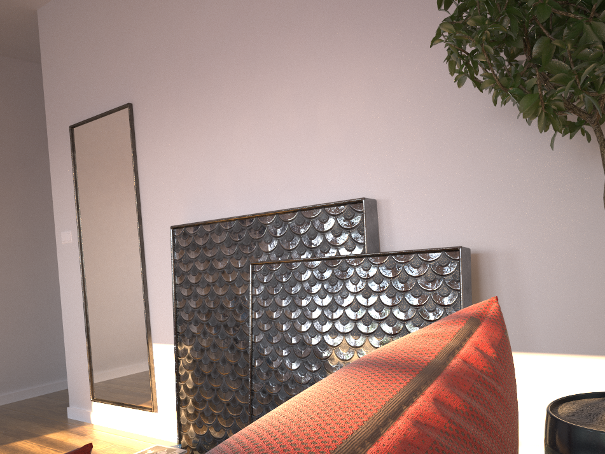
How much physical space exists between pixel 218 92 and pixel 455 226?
1.47 meters

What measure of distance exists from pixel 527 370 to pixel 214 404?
1.55m

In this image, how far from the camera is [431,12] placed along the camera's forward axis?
222 cm

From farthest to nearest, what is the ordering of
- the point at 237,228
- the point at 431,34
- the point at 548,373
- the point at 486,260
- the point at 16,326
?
1. the point at 16,326
2. the point at 237,228
3. the point at 431,34
4. the point at 486,260
5. the point at 548,373

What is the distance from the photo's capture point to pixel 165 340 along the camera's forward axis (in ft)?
10.7

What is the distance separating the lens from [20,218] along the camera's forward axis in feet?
15.8

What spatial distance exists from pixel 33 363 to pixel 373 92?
12.9 ft

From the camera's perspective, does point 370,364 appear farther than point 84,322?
No

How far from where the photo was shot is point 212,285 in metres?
2.86

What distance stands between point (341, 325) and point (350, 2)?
4.47ft

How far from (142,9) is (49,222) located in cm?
246

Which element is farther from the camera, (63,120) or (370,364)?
(63,120)

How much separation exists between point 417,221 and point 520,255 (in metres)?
0.42

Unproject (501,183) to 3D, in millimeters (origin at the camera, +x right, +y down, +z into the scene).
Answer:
(721, -156, 2056)

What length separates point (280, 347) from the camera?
2.44 meters

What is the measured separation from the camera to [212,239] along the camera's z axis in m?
2.88

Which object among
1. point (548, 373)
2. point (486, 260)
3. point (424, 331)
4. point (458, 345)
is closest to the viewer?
point (458, 345)

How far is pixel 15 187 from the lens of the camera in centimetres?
482

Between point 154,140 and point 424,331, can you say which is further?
point 154,140

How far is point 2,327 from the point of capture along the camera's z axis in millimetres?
4608

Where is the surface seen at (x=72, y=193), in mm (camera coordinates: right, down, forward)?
(-1566, -229, 3851)

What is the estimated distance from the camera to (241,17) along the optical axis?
2.85 metres

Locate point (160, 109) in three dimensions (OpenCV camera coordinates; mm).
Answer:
(-810, -666, 3251)
